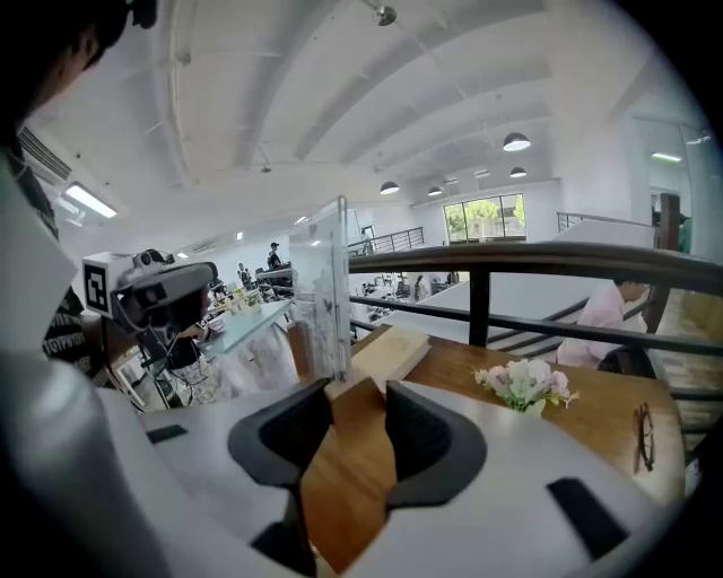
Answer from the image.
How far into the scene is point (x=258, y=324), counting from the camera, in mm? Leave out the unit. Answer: 1109
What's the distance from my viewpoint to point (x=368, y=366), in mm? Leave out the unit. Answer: 446
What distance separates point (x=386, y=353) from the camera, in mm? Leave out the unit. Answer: 473
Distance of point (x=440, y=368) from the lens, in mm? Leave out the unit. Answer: 418
